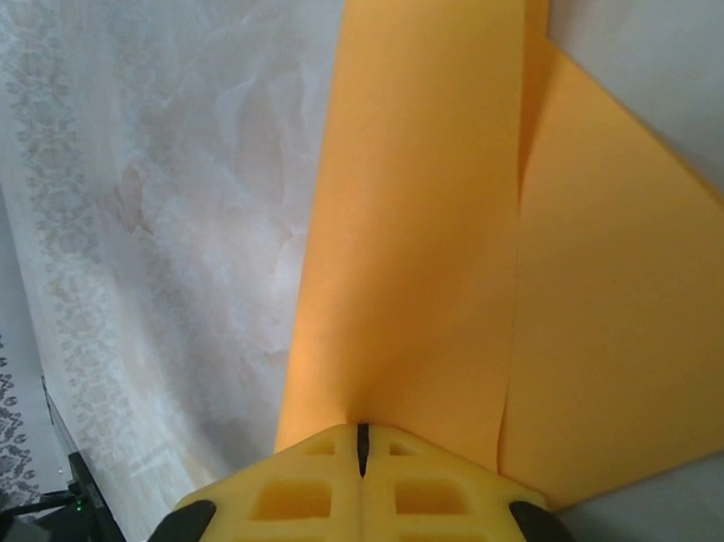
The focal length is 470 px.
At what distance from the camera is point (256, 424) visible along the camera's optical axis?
13.8cm

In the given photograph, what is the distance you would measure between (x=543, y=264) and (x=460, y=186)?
1.5 cm

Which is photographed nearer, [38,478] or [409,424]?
[409,424]

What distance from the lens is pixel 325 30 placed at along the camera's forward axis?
83mm

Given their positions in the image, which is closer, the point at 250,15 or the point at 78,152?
the point at 250,15

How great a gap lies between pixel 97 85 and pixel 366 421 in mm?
182

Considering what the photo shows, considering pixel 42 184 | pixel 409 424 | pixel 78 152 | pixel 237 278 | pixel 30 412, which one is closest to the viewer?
pixel 409 424

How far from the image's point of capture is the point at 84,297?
0.987 feet

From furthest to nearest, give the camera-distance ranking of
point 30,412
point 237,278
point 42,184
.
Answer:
point 30,412 → point 42,184 → point 237,278

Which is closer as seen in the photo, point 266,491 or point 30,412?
point 266,491

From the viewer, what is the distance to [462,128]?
0.062 m

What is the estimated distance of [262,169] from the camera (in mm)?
108

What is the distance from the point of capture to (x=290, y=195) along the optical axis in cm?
10.1

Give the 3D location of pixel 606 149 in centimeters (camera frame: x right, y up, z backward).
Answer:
(2.7, 1.3, -5.1)

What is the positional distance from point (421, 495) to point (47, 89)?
30.1 centimetres

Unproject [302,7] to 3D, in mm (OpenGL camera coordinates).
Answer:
(-11, 49, -86)

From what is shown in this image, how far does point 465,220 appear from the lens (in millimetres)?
65

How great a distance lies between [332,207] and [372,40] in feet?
0.093

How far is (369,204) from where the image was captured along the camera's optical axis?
76 mm

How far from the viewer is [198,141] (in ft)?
0.426

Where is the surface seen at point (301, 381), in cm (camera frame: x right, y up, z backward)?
(-1.3, -2.5, -10.4)

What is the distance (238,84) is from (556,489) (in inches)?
4.05
